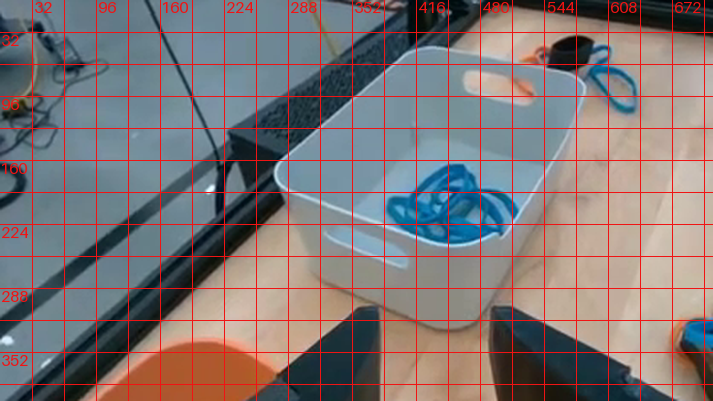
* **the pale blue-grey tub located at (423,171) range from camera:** 44 centimeters
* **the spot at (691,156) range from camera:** 43 centimeters
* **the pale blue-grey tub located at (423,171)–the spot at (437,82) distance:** 7 centimeters
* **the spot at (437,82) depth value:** 44 centimeters
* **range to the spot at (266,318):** 35 centimeters
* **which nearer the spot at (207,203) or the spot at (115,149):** the spot at (207,203)
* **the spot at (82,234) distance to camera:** 179 centimeters
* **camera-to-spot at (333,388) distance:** 7 centimeters
